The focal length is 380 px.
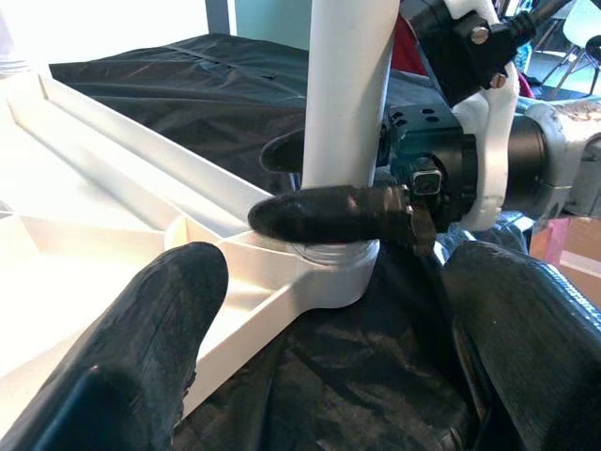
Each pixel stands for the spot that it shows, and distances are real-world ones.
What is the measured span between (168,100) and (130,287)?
417 mm

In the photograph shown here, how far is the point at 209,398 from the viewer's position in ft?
0.583

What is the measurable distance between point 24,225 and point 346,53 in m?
0.206

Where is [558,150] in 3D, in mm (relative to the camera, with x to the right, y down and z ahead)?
(108, -31, 166)

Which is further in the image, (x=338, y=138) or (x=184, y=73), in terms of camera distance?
(x=184, y=73)

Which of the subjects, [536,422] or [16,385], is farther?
[16,385]

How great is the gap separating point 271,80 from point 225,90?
3.04 inches

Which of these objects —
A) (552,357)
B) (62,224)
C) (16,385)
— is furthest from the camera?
(62,224)

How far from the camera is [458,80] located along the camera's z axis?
0.485ft

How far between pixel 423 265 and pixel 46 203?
26.6 cm

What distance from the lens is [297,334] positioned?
21.0 centimetres

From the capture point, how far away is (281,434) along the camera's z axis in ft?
0.555

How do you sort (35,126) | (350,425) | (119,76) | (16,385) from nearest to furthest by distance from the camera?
1. (16,385)
2. (350,425)
3. (35,126)
4. (119,76)

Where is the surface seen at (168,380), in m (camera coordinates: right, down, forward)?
(-0.025, 0.028, 0.069)

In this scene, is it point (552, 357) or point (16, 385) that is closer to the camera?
point (552, 357)

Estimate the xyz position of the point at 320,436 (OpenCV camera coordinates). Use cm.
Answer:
(0.6, 9.4, 16.9)

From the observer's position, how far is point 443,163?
0.548 feet

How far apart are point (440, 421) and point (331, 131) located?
144mm

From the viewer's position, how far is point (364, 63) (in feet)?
0.516

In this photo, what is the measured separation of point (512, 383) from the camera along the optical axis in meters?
0.075

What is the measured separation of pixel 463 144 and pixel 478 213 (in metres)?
0.032

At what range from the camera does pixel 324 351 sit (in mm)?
202

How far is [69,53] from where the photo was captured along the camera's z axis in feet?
1.809
